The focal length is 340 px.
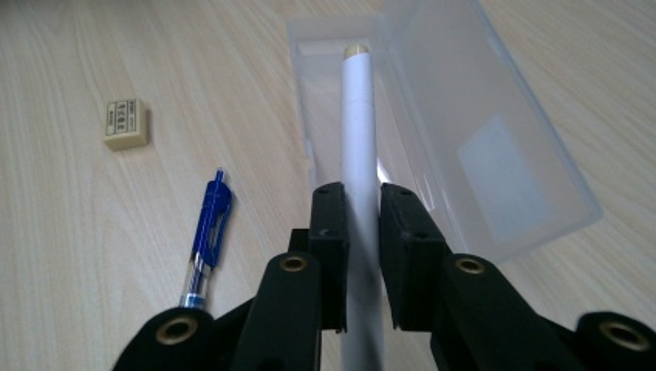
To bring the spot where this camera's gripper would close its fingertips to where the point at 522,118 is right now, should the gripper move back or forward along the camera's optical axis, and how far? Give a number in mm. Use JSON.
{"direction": "forward", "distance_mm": 28}

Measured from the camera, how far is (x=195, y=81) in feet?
0.82

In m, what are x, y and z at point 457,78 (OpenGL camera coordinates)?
(0.070, 0.058, -0.180)

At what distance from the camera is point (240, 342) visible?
49 millimetres

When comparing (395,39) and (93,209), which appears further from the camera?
(395,39)

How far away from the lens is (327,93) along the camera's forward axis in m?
0.25

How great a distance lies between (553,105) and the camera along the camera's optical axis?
0.26 meters

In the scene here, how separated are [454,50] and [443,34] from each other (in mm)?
15

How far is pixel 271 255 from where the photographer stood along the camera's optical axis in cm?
19.0

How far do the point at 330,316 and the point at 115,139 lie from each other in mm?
198

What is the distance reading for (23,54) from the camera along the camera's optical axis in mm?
253

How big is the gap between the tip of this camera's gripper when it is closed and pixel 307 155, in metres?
0.12

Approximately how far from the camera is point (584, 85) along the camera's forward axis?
267 millimetres

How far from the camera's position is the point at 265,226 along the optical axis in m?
0.20

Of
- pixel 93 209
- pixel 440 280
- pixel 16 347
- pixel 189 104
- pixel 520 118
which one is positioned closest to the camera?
pixel 440 280

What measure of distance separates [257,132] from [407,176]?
105 millimetres

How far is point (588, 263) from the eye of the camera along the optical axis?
197 mm

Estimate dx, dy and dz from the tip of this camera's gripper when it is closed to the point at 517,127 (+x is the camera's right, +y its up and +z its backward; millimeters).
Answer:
(72, 31, -31)

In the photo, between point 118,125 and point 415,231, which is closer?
point 415,231

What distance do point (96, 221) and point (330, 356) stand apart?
15.2 centimetres

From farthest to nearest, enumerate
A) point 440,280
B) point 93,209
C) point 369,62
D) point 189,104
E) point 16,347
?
1. point 189,104
2. point 93,209
3. point 16,347
4. point 369,62
5. point 440,280

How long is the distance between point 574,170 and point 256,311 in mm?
124

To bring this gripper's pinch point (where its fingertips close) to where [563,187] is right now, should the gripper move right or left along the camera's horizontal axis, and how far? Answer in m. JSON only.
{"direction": "right", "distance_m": 0.078}

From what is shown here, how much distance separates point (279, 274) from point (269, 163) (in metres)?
0.16

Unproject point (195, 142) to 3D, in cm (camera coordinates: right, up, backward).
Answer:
(-8.8, 2.8, -22.3)

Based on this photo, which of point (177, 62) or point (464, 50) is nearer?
point (464, 50)

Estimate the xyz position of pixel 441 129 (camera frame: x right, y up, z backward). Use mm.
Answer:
(66, 33, -195)
